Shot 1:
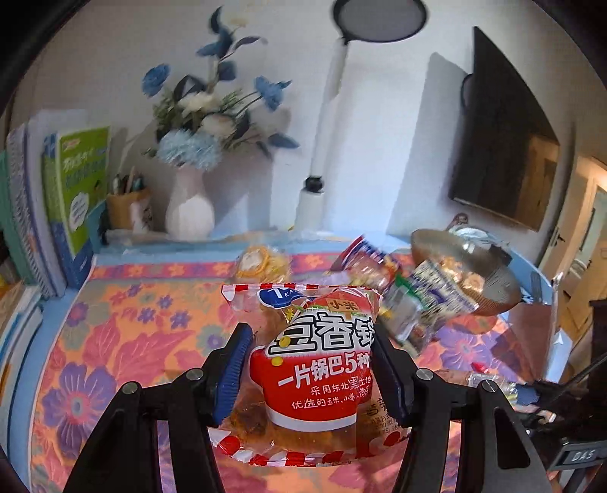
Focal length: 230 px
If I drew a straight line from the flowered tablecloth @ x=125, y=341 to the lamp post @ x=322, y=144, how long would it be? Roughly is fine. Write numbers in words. four hundred thirty-one millimetres
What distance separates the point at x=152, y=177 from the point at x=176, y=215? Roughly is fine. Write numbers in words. one hundred nineteen millimetres
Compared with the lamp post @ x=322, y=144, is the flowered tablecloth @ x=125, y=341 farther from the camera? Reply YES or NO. NO
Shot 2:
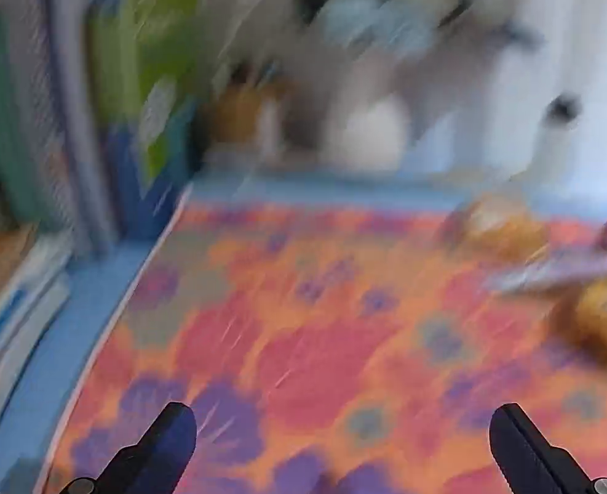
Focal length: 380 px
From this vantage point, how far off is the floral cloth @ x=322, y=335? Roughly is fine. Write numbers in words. two hundred forty-two millimetres
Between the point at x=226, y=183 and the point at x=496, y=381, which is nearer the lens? the point at x=496, y=381
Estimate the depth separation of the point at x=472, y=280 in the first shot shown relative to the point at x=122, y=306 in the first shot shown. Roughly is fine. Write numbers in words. one hundred thirty-seven millimetres
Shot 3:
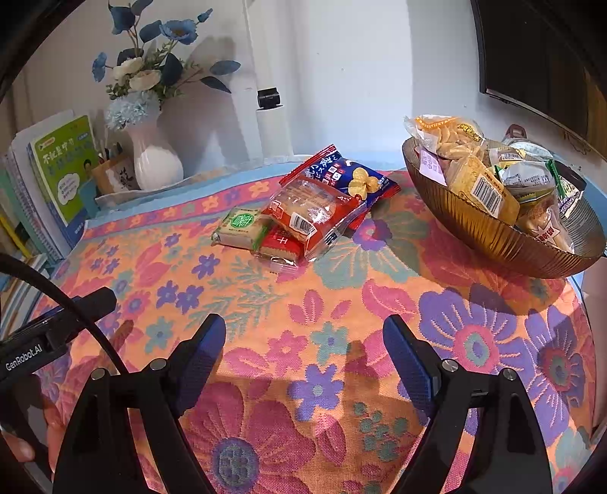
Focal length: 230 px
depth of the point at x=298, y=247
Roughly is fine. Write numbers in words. two hundred three millimetres
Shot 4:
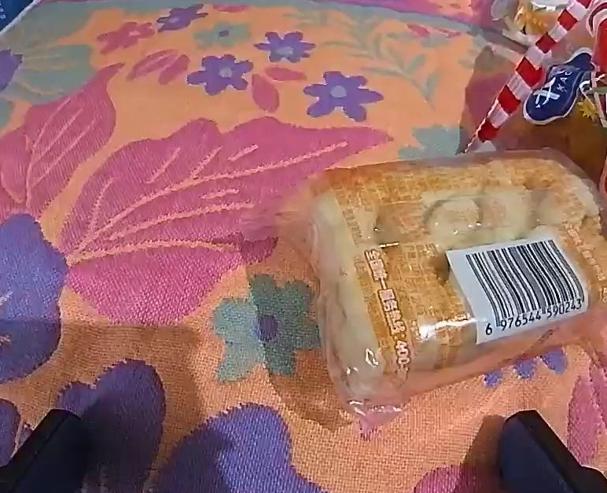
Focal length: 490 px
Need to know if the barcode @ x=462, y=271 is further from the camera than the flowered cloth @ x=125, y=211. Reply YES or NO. NO
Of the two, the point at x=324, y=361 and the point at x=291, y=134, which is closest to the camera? the point at x=324, y=361
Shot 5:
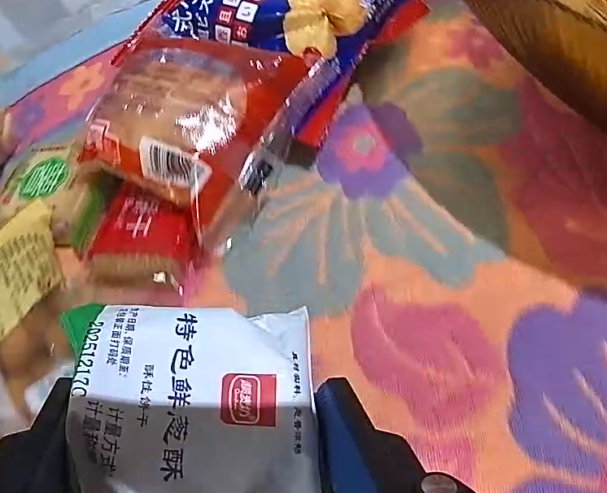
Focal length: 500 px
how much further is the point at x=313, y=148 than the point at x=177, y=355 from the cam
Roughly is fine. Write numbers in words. seventy-five millimetres
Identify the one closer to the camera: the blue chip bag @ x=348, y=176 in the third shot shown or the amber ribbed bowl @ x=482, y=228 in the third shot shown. the amber ribbed bowl
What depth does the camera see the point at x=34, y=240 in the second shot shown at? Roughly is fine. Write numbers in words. two hundred ninety millimetres
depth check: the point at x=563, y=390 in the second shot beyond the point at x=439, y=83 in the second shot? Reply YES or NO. NO
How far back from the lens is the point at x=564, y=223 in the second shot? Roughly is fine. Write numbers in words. three hundred twenty-six millimetres
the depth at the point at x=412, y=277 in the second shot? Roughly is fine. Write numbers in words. two hundred eighty-eight millimetres
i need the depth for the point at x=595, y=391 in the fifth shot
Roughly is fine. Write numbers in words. one hundred six millimetres
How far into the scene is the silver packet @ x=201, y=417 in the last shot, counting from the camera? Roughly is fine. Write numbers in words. one hundred one millimetres
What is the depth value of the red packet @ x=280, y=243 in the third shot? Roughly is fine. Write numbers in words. two hundred seven millimetres
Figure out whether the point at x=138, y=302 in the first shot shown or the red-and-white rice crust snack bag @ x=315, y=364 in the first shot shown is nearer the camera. the red-and-white rice crust snack bag @ x=315, y=364 in the first shot shown
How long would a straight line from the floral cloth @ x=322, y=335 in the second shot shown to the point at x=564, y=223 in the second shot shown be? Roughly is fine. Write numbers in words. two hundred eighty-five millimetres
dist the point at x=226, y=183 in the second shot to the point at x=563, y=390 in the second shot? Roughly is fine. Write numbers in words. three hundred sixty millimetres
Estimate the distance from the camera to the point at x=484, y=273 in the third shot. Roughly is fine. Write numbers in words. one hundred fifty-seven millimetres
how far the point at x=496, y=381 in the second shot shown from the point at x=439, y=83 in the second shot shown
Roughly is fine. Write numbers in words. three hundred fifty-four millimetres
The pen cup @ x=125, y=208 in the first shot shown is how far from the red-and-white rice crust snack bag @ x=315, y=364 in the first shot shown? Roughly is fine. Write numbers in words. four hundred eight millimetres
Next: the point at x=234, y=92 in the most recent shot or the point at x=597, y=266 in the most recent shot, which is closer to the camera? the point at x=597, y=266 in the most recent shot
